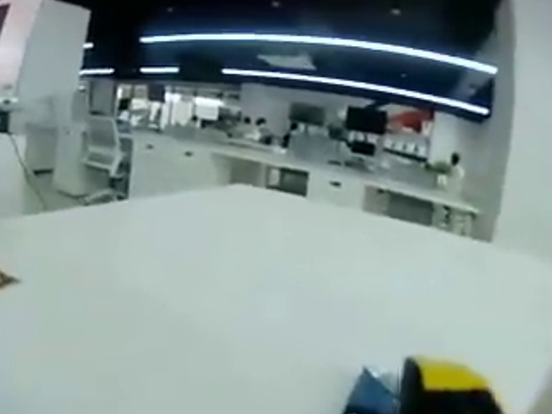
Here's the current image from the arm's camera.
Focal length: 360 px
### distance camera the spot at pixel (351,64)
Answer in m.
4.79m

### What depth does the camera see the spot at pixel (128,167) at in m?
3.32m

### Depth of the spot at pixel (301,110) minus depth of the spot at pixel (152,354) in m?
4.75m

